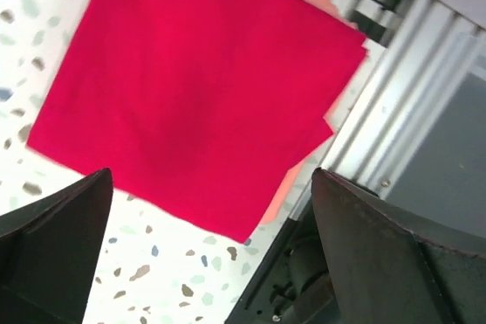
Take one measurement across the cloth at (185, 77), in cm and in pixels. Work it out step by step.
Physical size ≈ 23.7 cm
Edges: (78, 28), (322, 140)
Apparent size = √((322 - 78)² + (140 - 28)²) = 268 px
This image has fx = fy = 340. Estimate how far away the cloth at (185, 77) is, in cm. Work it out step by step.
Distance from the camera = focal length × physical size / apparent size = 340 × 23.7 / 268 = 30.1 cm
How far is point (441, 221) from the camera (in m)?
0.400
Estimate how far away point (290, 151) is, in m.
0.315
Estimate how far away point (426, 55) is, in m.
0.345
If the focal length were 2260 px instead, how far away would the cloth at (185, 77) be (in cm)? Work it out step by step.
Distance from the camera = focal length × physical size / apparent size = 2260 × 23.7 / 268 = 199.9 cm
